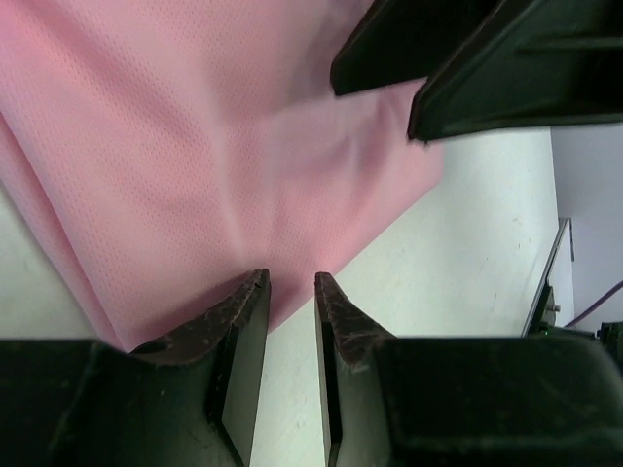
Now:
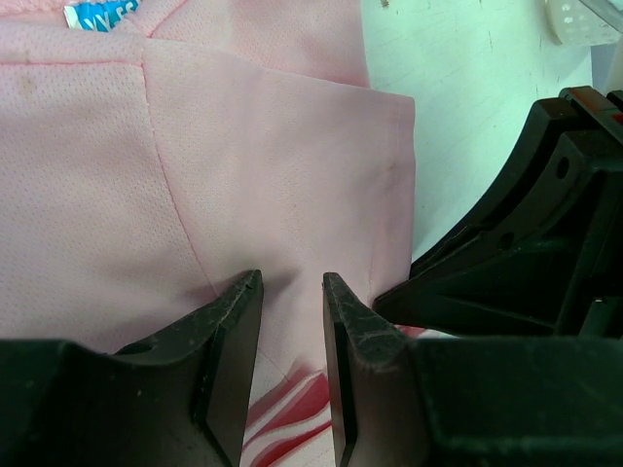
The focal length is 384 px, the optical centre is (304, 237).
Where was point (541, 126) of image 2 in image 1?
moved
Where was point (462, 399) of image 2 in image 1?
on the gripper
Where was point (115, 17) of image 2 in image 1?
out of view
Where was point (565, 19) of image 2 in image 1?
out of view
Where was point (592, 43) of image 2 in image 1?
out of view
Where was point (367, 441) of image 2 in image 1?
on the gripper
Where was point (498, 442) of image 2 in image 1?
on the gripper
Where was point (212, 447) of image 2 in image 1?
on the gripper
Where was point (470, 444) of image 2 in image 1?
on the gripper
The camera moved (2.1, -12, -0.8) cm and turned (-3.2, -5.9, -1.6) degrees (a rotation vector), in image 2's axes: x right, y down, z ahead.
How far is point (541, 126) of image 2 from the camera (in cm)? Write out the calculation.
In image 1: it moved, so can't triangulate
Estimated depth ~ 14.3 cm
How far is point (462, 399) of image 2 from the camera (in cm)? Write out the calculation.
In image 1: it moves with the camera, so can't triangulate
Estimated depth ~ 3.1 cm
